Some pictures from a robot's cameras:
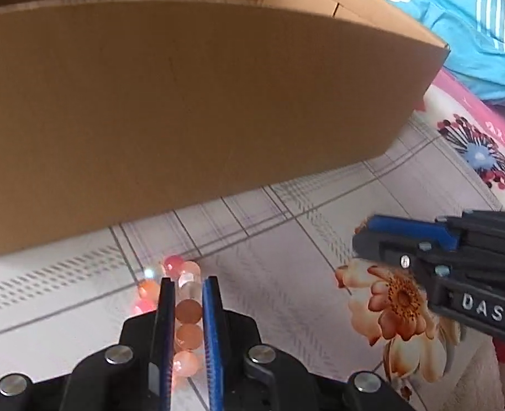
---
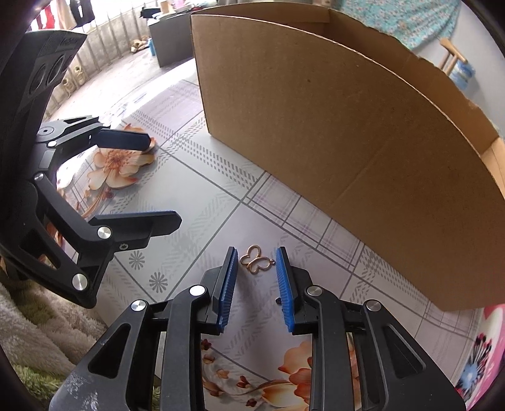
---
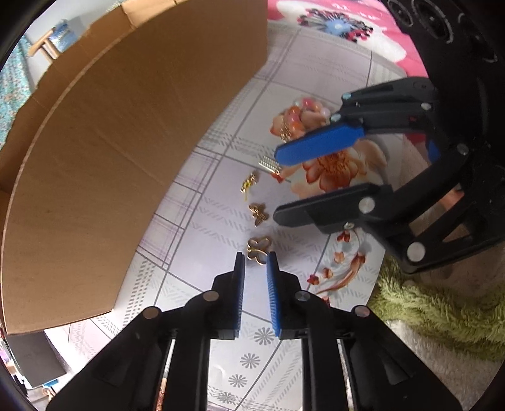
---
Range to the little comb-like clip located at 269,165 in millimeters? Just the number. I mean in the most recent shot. 146
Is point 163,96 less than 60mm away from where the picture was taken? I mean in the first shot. No
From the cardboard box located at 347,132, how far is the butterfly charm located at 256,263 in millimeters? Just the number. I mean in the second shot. 104
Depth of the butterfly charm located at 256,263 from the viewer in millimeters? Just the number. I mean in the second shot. 137
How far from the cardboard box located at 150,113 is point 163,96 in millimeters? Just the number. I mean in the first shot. 8
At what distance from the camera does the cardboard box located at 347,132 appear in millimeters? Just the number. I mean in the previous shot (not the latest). 78
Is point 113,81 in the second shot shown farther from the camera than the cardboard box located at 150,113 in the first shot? Yes
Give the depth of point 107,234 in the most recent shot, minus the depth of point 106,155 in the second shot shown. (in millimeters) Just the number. -70
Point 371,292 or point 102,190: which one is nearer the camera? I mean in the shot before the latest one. point 371,292
